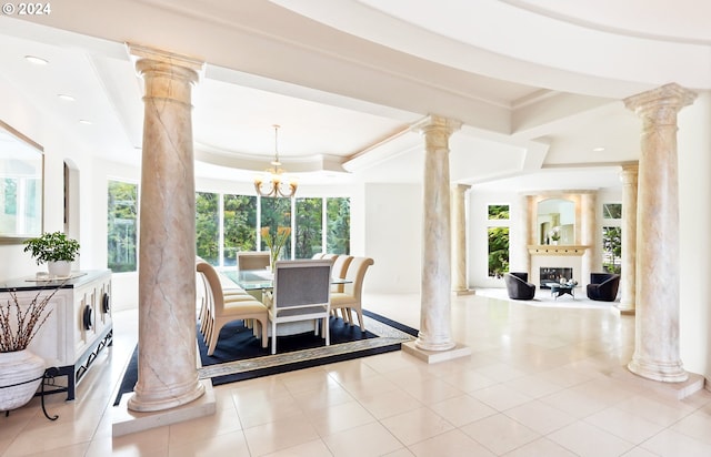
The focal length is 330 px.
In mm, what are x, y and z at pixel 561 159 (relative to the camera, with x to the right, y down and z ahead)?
(3553, -1197, 5750)

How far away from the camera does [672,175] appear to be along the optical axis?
9.71ft

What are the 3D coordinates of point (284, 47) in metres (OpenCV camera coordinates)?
(-0.56, -1.45, 2.66)

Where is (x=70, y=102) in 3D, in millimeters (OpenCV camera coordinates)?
(-2843, -1258, 3328)

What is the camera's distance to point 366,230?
26.7ft

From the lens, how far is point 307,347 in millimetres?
3977

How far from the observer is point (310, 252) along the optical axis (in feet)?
27.8

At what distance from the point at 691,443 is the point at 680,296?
1.58m

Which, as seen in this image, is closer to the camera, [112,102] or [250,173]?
[112,102]

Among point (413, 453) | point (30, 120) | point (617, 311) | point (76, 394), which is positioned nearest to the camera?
point (413, 453)

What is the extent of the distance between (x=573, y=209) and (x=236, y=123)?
380 inches

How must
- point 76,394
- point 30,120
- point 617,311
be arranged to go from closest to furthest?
point 76,394 → point 30,120 → point 617,311

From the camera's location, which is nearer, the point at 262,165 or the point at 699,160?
the point at 699,160

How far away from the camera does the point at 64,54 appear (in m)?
2.50

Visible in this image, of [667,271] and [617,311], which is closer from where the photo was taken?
[667,271]

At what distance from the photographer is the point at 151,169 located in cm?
230

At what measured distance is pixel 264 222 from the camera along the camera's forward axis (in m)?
8.19

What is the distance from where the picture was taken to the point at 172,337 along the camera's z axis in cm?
234

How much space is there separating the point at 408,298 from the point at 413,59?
5376 millimetres

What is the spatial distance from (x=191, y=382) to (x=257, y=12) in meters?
2.70

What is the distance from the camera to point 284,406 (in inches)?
103

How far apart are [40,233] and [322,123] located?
336 centimetres

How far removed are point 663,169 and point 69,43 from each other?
15.4 ft
